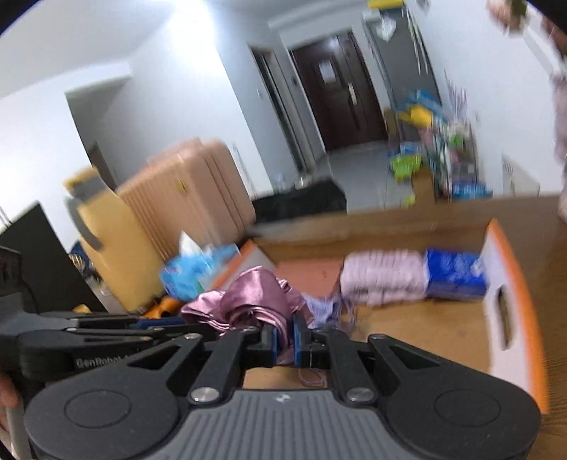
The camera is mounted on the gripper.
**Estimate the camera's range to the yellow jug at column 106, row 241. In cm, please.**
41.7

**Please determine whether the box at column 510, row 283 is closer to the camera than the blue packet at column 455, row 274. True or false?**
true

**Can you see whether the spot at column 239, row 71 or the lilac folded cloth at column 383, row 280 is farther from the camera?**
spot at column 239, row 71

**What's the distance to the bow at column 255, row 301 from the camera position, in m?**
0.133

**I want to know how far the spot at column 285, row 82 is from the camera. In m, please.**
3.433

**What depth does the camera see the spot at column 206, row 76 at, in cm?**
224.1

